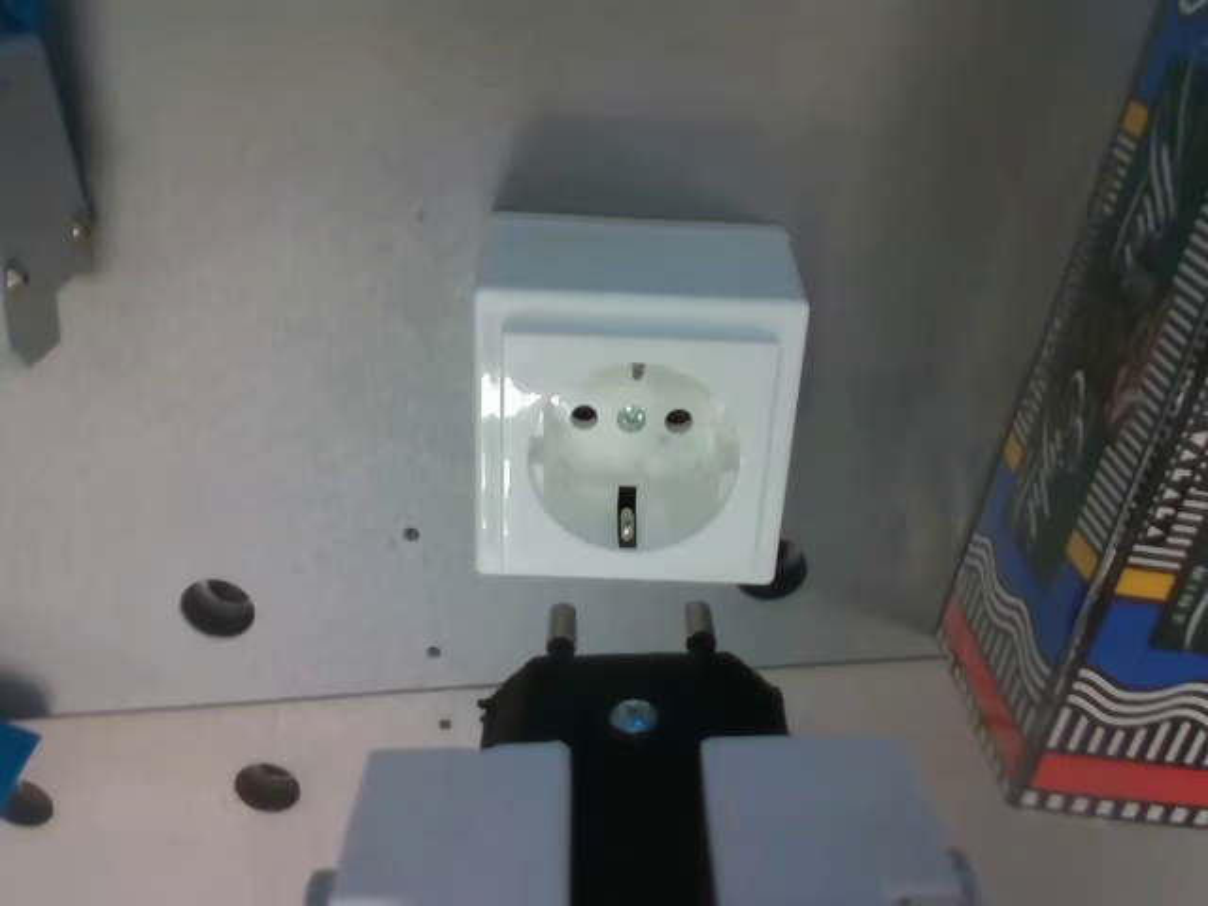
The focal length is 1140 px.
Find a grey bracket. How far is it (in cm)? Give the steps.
Pixel: (42, 206)
Edge pixels: (47, 51), (47, 353)
Apparent span = 353 - 51 = 302 px
Physical span ~ 5.8 cm
Depth = focal length * physical span / apparent span = 1140 * 5.8 / 302 = 21.9 cm
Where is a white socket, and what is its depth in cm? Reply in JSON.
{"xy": [640, 399], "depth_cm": 22.6}
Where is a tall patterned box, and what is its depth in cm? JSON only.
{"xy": [1114, 529], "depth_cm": 21.3}
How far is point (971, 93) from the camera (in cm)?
23.3
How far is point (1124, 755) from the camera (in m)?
0.234
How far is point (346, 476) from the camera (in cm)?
27.2
